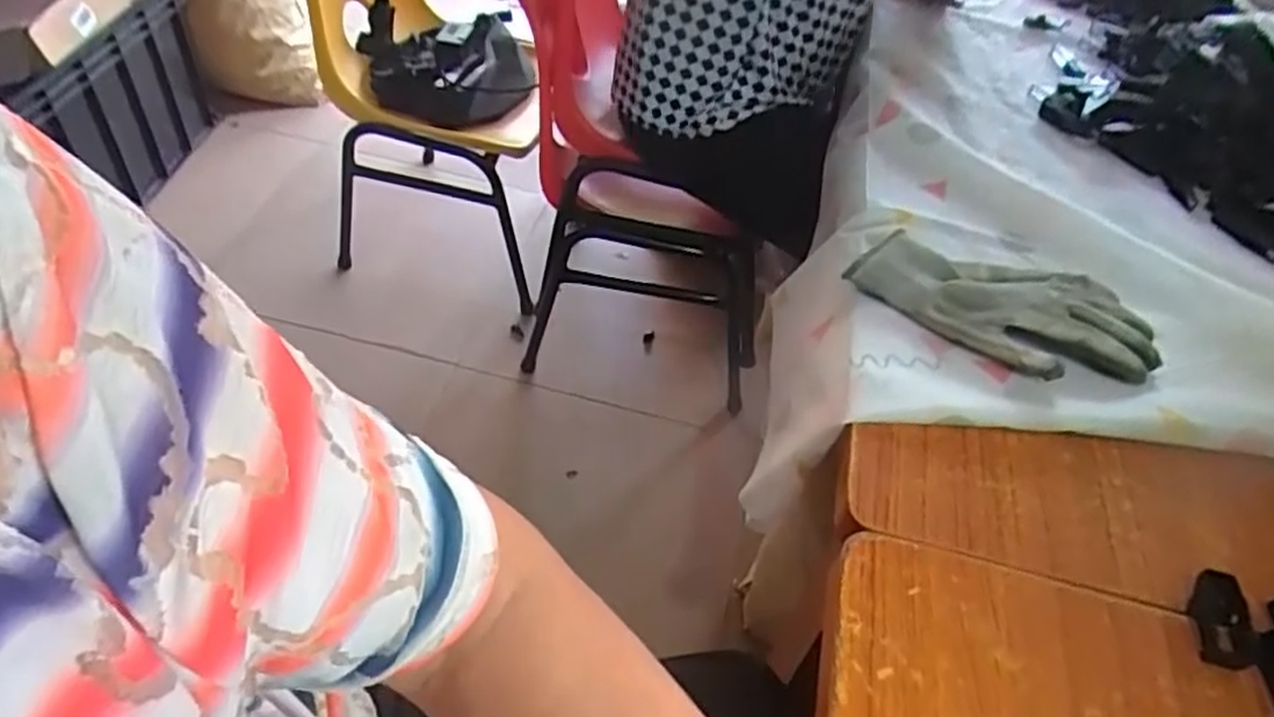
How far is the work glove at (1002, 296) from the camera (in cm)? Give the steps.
Opposite edges: (842, 273), (1159, 354)
Real size ~ 24.2 cm
Size in pixels = sqrt((1159 - 842)**2 + (354 - 273)**2) = 327 px
Focal length ~ 800 px
Distance = focal length * real size / size in pixels = 800 * 24.2 / 327 = 59.2 cm
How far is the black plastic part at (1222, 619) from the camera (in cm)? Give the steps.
Opposite edges: (1206, 569), (1237, 669)
Real size ~ 5.8 cm
Size in pixels = sqrt((1237 - 1206)**2 + (669 - 569)**2) = 105 px
Distance = focal length * real size / size in pixels = 800 * 5.8 / 105 = 44.2 cm
